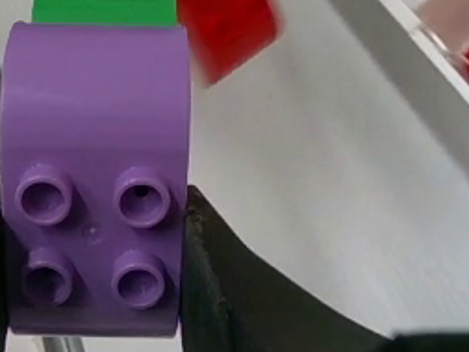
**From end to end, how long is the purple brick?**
~0.056 m

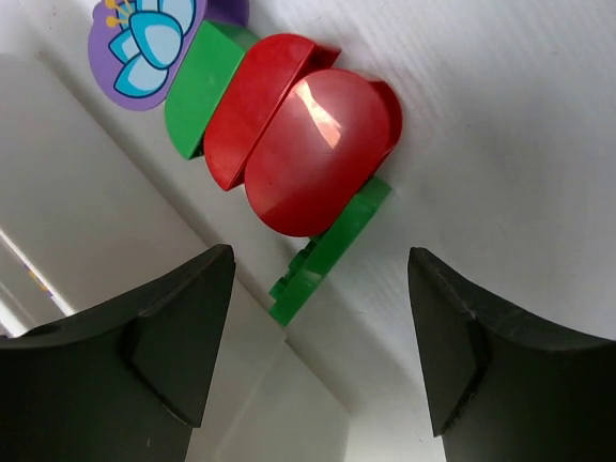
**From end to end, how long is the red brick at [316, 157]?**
~0.064 m

